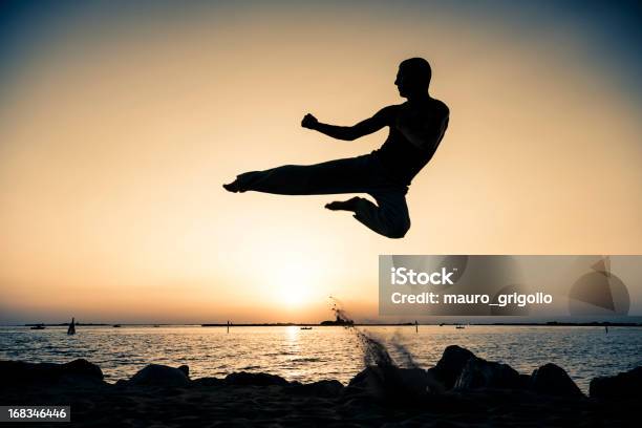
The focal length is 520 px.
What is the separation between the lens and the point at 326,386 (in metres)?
9.77

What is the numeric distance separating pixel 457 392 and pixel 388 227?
5108mm

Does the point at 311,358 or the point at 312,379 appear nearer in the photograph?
the point at 312,379

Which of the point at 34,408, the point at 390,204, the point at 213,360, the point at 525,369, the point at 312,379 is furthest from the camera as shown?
the point at 213,360

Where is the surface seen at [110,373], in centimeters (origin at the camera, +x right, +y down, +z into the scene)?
(-1164, 886, 2853)

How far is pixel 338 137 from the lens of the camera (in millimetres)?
5379

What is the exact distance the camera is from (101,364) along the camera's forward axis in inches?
1393

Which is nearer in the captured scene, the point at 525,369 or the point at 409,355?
the point at 409,355

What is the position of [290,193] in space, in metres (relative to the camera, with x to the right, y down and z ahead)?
(-0.34, -0.22, 5.66)

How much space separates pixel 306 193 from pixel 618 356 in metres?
52.8

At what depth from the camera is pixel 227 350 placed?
58.7m

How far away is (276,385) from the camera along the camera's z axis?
10742mm

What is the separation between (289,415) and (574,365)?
3704cm

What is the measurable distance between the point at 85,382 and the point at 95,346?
5789cm

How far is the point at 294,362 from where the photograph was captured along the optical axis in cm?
4188

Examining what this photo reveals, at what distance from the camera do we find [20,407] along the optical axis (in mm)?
7477

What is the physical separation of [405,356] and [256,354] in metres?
47.1

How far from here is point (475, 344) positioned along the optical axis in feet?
244

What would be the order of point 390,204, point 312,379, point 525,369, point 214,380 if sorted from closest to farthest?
point 390,204, point 214,380, point 312,379, point 525,369

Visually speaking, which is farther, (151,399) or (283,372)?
(283,372)

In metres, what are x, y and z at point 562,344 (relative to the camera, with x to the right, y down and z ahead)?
(33.78, 18.25, 72.00)

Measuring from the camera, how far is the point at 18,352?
164 feet

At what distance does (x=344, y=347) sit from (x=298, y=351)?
11.9m
